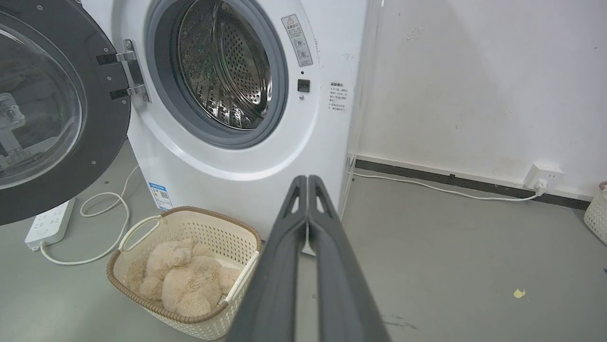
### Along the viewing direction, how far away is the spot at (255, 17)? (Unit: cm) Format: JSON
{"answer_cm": 39.3}

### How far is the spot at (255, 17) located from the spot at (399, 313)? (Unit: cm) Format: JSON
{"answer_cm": 70.2}

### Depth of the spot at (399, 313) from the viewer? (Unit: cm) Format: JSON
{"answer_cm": 55.6}

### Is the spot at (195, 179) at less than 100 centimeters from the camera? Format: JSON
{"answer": true}

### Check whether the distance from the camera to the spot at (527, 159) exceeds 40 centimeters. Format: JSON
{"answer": true}

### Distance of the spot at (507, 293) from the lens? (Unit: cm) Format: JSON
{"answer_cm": 58.9}

